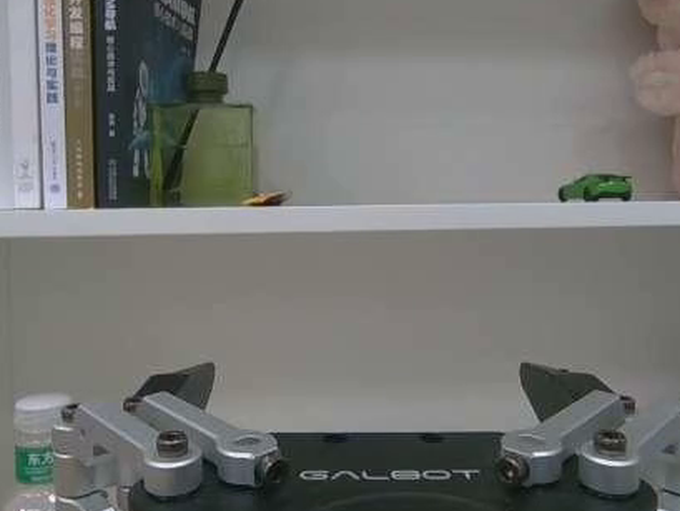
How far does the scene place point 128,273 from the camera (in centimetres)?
68.4

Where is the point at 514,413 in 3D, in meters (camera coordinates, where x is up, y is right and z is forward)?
(-0.177, 0.196, 0.743)

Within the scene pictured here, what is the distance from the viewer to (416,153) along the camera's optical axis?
0.707 m

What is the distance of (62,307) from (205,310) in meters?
0.147

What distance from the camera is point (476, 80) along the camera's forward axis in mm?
707

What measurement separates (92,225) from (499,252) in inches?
17.58

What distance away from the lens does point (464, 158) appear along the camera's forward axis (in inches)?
28.07

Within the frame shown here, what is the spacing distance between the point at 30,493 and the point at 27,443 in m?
0.036

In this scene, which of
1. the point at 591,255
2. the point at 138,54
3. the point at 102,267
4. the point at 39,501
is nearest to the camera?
the point at 39,501

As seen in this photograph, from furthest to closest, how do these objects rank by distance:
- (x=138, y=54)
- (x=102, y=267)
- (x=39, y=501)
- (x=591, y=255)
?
(x=591, y=255), (x=102, y=267), (x=138, y=54), (x=39, y=501)

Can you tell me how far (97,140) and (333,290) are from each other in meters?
0.308

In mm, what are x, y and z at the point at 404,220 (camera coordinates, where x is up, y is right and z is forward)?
(25, 46, 467)

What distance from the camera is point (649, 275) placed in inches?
29.43

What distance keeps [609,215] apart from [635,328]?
32.3 centimetres

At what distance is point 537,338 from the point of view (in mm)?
739

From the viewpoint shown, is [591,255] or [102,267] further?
[591,255]

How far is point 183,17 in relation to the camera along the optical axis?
2.050 ft

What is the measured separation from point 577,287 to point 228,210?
45.4 centimetres

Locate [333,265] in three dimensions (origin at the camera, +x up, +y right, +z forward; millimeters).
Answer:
(-10, -7, 707)

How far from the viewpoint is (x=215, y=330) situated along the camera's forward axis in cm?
69.9

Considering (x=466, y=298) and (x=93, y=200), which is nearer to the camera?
(x=93, y=200)

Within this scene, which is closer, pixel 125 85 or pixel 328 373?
pixel 125 85

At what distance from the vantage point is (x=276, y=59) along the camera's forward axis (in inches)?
26.87
